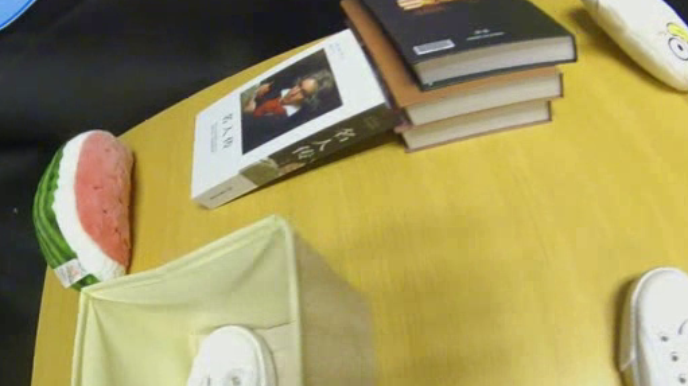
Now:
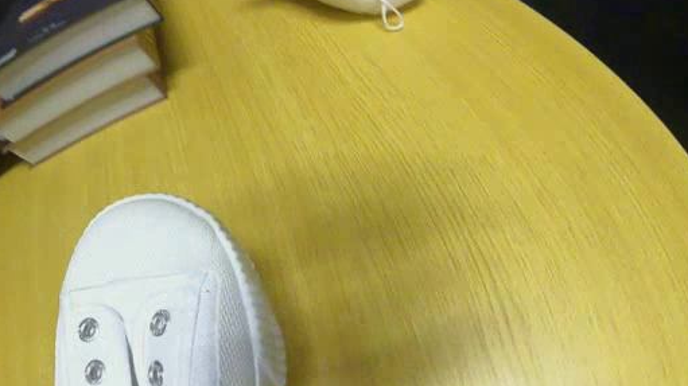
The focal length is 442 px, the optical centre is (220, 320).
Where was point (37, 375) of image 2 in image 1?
[460, 359]
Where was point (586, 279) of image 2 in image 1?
out of view
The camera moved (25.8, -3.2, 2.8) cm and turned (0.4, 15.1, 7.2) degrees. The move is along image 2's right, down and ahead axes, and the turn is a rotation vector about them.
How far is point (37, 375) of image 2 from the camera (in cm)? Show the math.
Same point in image 1: (460, 359)
Lens distortion: too large to triangulate
Estimated depth ~ 33.5 cm
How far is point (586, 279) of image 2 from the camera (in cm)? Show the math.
Same point in image 1: out of view, so can't triangulate
Estimated depth ~ 18.5 cm
